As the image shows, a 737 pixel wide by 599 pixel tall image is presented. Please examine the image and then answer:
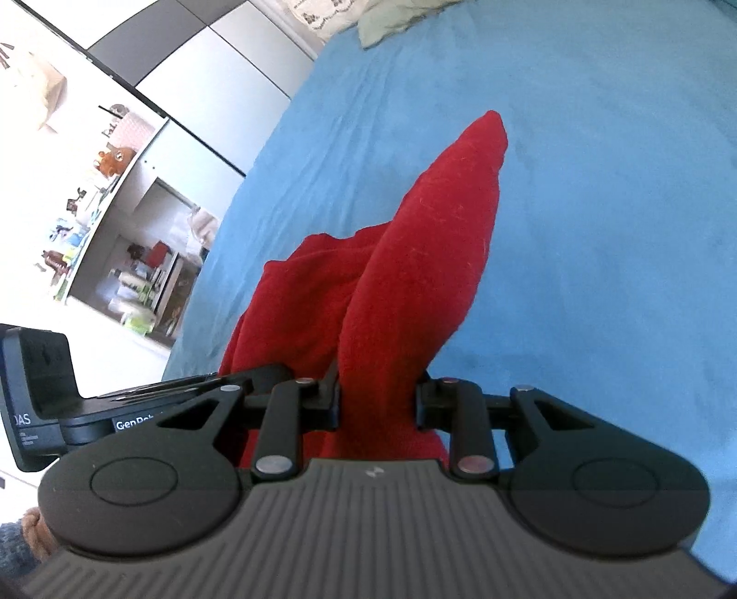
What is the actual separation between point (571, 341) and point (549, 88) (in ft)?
1.125

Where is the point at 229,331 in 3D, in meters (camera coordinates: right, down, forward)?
(-0.230, 0.058, 0.507)

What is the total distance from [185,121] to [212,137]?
0.352 ft

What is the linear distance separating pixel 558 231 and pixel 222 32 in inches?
55.63

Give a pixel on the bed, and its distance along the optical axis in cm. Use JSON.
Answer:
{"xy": [599, 184], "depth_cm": 25.0}

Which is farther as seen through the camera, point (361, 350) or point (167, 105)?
point (167, 105)

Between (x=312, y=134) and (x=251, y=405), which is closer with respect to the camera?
(x=251, y=405)

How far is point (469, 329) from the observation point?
27.0 cm

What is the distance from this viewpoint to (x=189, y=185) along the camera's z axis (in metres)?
0.854

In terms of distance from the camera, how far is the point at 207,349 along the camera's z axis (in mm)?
523

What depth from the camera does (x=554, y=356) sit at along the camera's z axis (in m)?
0.216

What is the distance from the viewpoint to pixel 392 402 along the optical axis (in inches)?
4.08

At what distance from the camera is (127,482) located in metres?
0.044

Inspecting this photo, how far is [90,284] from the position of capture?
35.65 inches

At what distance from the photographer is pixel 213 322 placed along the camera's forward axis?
0.551 m

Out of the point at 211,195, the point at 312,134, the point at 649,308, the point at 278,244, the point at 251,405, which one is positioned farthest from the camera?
the point at 211,195

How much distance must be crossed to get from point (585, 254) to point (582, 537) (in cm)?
25.0

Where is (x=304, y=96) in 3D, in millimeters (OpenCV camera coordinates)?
(-218, -618, 923)
